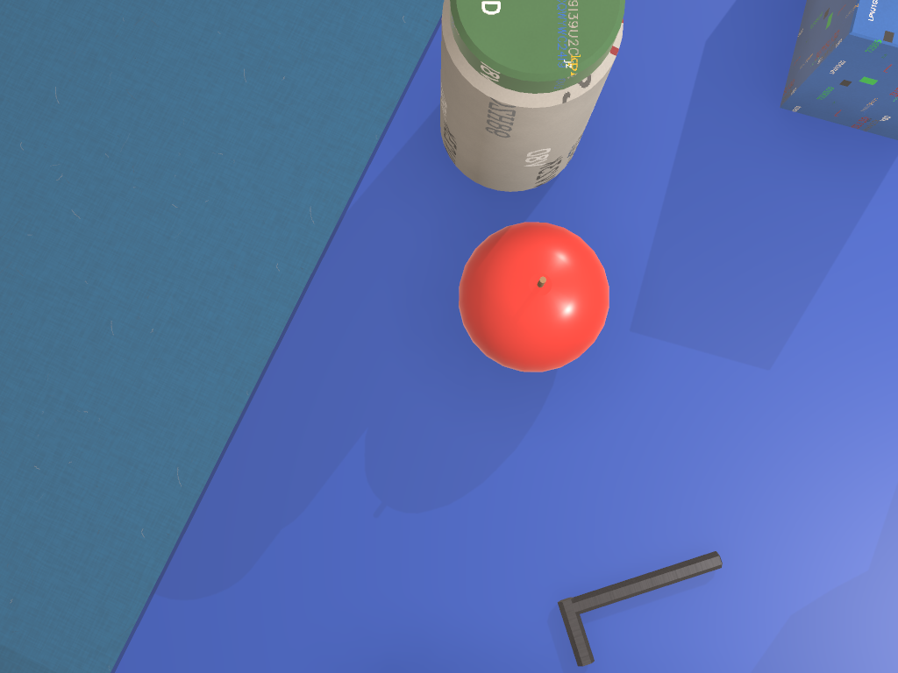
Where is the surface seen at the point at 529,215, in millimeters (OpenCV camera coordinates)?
(37, -56, 480)

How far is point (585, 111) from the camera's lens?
1.305 feet

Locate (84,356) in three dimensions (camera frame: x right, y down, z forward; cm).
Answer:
(-43.8, 2.4, 126.4)

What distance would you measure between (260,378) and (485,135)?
0.151 metres

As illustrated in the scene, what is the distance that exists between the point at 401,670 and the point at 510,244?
0.189 metres

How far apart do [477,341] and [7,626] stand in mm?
1002

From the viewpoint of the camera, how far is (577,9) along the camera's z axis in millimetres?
351

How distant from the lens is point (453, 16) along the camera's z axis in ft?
1.154

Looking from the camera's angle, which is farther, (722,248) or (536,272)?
(722,248)

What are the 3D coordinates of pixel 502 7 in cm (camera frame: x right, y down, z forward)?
(1.8, -11.0, 35.1)

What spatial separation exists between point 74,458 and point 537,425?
924mm

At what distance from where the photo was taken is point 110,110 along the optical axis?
1.304 m

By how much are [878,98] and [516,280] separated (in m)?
0.180

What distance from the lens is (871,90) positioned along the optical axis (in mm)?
446

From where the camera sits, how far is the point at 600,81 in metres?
0.372

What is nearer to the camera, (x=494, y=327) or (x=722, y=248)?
(x=494, y=327)

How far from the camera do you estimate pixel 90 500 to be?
1.241 m

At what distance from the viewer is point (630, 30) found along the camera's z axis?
1.615 ft

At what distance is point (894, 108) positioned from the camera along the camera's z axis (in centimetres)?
45.6

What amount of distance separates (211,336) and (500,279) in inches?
35.57
